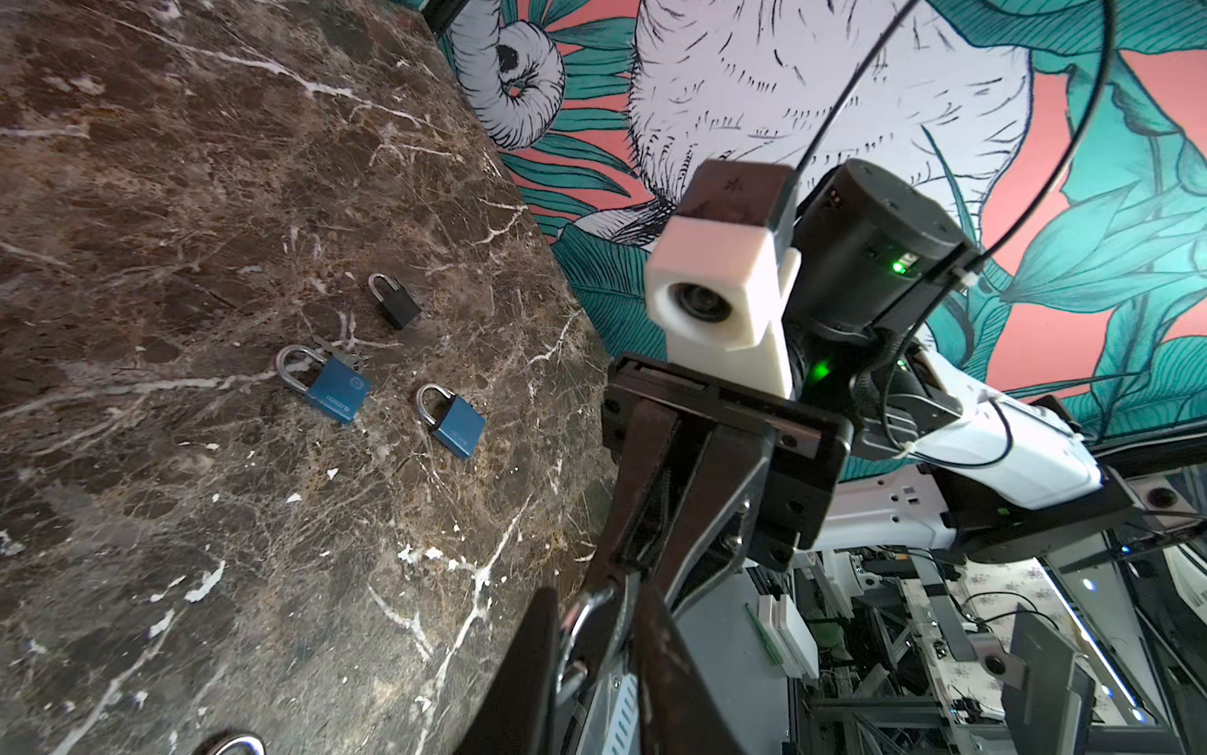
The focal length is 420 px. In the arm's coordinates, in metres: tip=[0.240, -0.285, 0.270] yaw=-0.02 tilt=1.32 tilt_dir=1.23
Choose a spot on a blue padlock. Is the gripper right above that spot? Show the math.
Blue padlock: at (459, 428)
Going straight down, the gripper lands at: (200, 691)
Offset right in the image ≈ 0.102 m
Offset up in the image ≈ 0.189 m
Image right, in the arm's axes = (cos(yaw), sin(yaw)) = (cos(-0.02), sin(-0.02)) = (1.000, -0.020)
Image up, in the arm's axes = (-sin(yaw), cos(yaw)) = (0.020, 1.000)
Move = offset right × image right + offset up × image up = 0.102 × (1.000, -0.020) + 0.189 × (0.020, 1.000) = (0.106, 0.187) m
New position = tip + move = (0.240, -0.285) + (0.106, 0.187) = (0.346, -0.098) m
Length of the move = √(0.106² + 0.187²) = 0.215 m
Lined up (within 0.02 m)? 0.215 ≥ 0.02, so no
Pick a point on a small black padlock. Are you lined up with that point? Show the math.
Small black padlock: at (400, 307)
Going straight down, the gripper lands at: (200, 691)
Offset right in the image ≈ 0.017 m
Offset up in the image ≈ 0.269 m
Image right, in the arm's axes = (cos(yaw), sin(yaw)) = (cos(-0.02), sin(-0.02)) = (1.000, -0.020)
Image up, in the arm's axes = (-sin(yaw), cos(yaw)) = (0.020, 1.000)
Move = offset right × image right + offset up × image up = 0.017 × (1.000, -0.020) + 0.269 × (0.020, 1.000) = (0.022, 0.269) m
New position = tip + move = (0.240, -0.285) + (0.022, 0.269) = (0.262, -0.016) m
Length of the move = √(0.022² + 0.269²) = 0.270 m
Lined up (within 0.02 m)? 0.270 ≥ 0.02, so no
